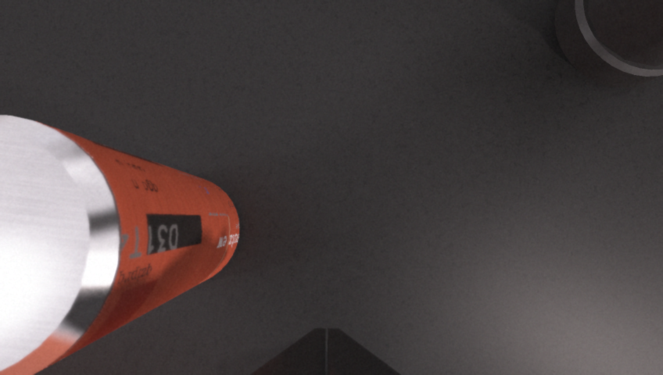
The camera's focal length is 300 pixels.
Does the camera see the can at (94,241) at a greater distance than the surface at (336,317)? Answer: No
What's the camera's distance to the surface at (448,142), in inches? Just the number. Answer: 8.0
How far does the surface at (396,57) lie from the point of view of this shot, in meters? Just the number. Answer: 0.208
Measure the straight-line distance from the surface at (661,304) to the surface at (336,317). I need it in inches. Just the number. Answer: 8.4
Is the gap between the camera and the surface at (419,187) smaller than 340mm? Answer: Yes
